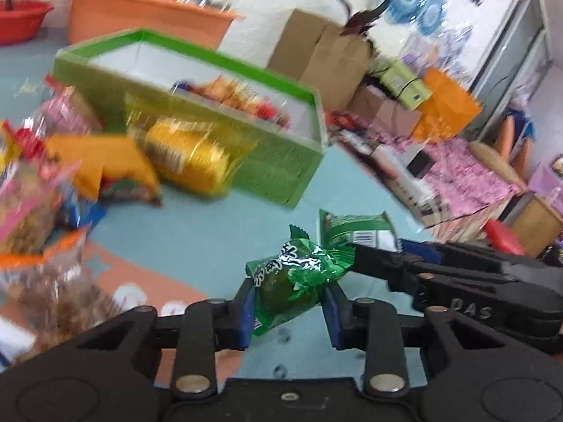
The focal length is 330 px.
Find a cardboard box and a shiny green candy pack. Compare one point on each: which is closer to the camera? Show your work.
Cardboard box: at (312, 52), depth ≈ 78.7 cm
Shiny green candy pack: at (290, 280), depth ≈ 13.1 cm
Comparison: 13.1 < 78.7
Answer: shiny green candy pack
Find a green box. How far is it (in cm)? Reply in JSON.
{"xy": [140, 63], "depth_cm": 41.6}
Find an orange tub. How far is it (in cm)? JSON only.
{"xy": [101, 10], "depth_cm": 35.6}
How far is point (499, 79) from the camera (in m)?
2.02
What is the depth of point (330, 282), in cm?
13.2
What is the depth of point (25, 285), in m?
0.11
